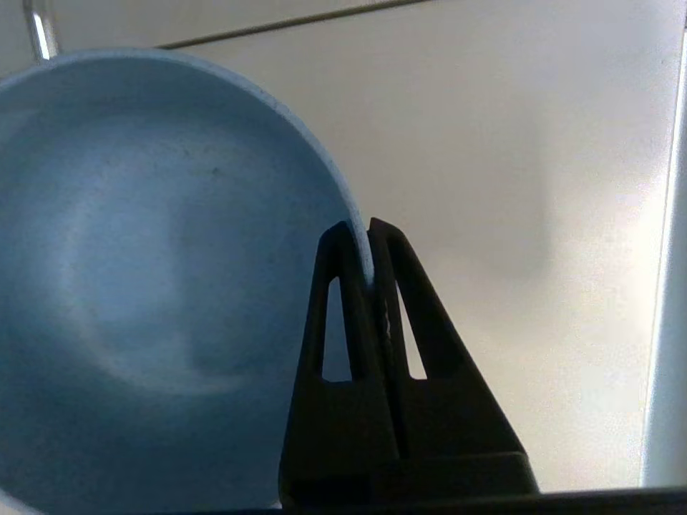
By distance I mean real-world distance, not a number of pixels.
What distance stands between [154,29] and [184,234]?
13.0cm

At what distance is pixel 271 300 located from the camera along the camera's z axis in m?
0.196

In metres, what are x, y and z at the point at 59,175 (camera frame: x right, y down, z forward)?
(-0.105, -0.030, 0.169)

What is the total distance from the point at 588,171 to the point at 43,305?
0.759 feet

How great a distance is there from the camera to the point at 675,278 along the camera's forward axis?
0.202 metres

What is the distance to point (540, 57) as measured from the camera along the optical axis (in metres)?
0.198

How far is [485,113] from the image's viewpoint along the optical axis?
212mm

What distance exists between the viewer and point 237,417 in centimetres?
18.8

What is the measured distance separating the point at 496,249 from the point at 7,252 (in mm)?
206

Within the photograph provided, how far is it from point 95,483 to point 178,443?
0.032 metres

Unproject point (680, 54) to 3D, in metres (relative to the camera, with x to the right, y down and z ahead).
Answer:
(0.128, -0.077, 0.180)

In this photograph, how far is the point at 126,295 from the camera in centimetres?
19.3

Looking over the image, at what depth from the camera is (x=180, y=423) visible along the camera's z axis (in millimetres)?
186

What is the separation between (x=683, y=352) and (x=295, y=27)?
0.237 meters

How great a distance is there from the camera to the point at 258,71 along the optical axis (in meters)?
0.243

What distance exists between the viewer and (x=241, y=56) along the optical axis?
0.244 m

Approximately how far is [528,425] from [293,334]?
14.1 centimetres

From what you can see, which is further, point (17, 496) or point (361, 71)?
point (361, 71)

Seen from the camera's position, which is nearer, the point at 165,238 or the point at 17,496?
the point at 17,496

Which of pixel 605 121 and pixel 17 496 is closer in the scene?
pixel 17 496

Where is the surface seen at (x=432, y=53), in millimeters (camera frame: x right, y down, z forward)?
(40, -93, 213)
